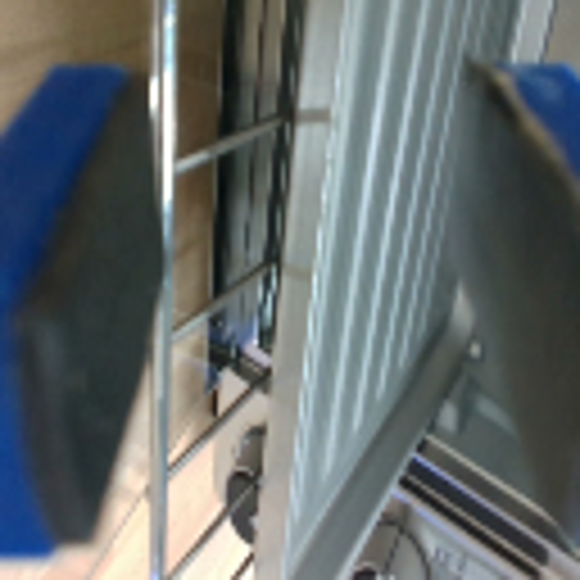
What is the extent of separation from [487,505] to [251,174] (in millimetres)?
147

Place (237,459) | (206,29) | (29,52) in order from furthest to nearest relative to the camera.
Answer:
(237,459)
(206,29)
(29,52)

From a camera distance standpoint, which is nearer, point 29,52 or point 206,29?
point 29,52

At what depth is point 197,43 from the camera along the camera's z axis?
0.739ft

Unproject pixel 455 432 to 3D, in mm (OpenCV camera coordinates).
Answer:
(76, 50, 258)

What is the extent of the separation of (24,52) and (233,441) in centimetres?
17.5

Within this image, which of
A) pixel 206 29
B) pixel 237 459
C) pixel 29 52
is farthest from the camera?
pixel 237 459

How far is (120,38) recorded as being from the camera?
0.19m

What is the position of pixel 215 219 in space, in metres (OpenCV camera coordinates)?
(-0.036, -0.024, 0.263)

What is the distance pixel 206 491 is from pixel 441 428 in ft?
0.52

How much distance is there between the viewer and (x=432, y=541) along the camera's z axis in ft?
0.81

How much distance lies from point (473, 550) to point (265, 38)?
7.15 inches

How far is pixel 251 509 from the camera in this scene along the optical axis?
0.26 metres

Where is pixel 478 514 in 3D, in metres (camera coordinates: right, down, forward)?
(0.079, 0.072, 0.239)

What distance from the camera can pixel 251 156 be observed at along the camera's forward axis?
0.25m

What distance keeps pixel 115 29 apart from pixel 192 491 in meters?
0.21

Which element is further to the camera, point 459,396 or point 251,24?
point 459,396

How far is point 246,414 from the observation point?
0.919 feet

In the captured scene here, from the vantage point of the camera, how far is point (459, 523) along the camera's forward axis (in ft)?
0.79

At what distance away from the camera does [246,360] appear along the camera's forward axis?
28.2cm

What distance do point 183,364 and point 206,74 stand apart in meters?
0.10

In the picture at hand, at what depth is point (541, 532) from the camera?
9.07 inches

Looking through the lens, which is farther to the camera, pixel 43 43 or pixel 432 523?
pixel 432 523
